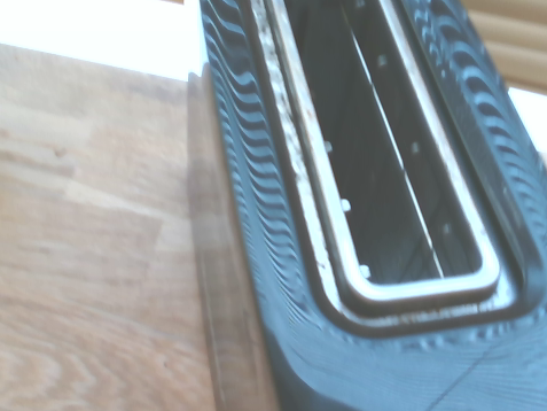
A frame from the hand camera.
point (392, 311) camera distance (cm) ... 15.4
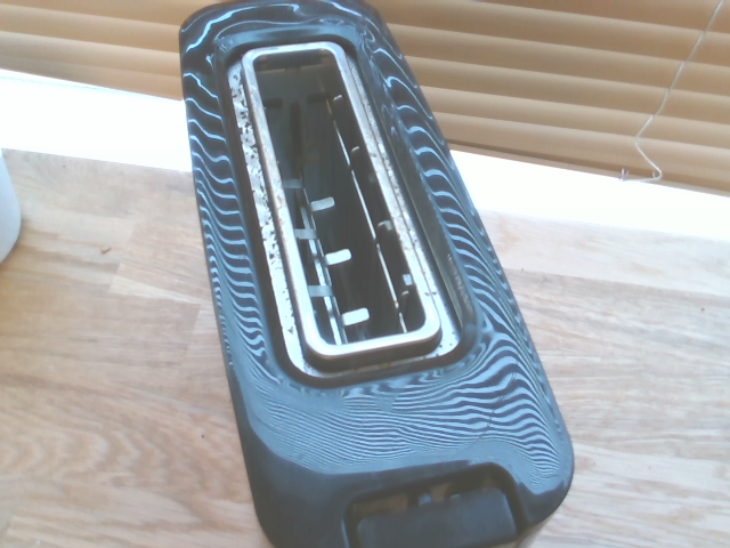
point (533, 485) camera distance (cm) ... 16.3
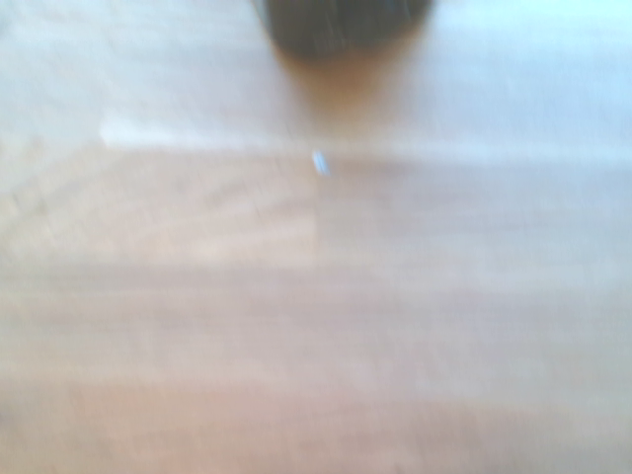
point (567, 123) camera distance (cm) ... 25.4
